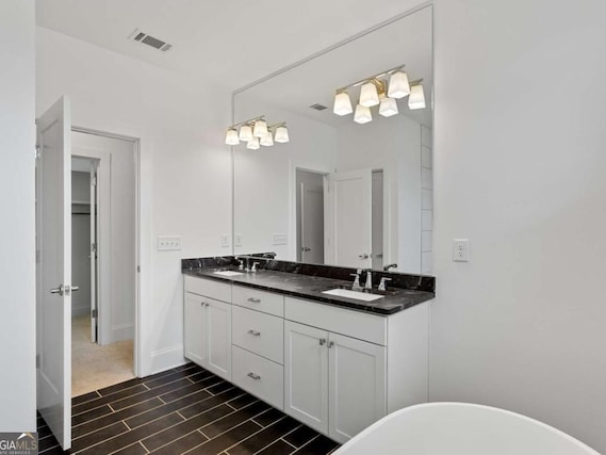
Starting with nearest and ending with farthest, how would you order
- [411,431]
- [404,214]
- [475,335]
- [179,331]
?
1. [411,431]
2. [475,335]
3. [404,214]
4. [179,331]

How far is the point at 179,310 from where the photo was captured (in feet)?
10.3

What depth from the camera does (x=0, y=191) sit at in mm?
1555

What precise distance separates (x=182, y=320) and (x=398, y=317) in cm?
216

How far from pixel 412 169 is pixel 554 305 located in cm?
107

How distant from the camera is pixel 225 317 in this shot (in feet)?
8.71

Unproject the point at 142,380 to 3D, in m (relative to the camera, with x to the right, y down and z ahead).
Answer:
(-1.32, 1.26, 2.82)

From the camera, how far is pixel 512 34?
1746 millimetres

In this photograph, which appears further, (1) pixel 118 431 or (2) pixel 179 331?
(2) pixel 179 331

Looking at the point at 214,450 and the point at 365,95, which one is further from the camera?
the point at 365,95

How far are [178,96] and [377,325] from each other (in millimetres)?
2660

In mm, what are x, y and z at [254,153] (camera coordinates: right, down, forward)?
(-478, -724, 3349)

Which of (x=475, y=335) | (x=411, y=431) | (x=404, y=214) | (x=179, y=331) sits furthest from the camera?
(x=179, y=331)

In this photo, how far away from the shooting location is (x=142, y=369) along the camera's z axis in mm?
2872

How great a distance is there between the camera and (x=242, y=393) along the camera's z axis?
2.57 metres

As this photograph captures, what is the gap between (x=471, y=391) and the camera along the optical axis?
1.88m

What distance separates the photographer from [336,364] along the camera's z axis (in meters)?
1.89

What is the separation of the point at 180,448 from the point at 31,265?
126 cm

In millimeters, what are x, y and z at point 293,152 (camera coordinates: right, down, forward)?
(-83, -676, 3073)

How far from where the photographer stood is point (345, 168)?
102 inches

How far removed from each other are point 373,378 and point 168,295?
2059 millimetres

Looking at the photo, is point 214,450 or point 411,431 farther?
point 214,450

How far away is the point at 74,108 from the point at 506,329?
320 cm
